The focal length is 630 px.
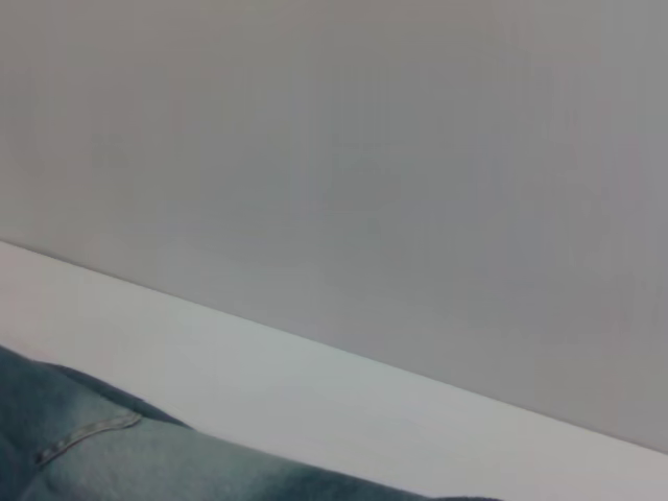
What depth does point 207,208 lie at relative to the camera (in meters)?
0.525

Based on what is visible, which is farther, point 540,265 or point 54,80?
point 54,80

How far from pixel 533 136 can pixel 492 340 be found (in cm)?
14.3

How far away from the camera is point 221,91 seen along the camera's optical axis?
469 millimetres

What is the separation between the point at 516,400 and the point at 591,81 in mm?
217

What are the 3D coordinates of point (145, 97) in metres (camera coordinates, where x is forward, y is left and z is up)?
(0.510, 0.157, 0.124)

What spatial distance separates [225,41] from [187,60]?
43mm

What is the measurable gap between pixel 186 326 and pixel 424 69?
0.306 m

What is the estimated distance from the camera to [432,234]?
42.2 centimetres

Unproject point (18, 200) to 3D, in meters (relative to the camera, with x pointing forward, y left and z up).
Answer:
(0.657, 0.332, 0.053)

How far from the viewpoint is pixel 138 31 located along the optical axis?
0.490m

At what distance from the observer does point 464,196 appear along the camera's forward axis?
15.70 inches

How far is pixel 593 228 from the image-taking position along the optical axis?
36.0 centimetres

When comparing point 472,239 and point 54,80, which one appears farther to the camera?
point 54,80

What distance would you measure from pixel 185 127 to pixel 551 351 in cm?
31.9

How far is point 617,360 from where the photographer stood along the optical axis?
0.381 m

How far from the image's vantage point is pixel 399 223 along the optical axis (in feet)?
1.423

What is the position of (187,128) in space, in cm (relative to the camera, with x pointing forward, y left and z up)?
(50.2, 12.2, 9.7)

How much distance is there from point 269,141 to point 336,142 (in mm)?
57

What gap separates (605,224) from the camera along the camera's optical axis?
0.355 metres

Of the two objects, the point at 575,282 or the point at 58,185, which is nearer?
the point at 575,282
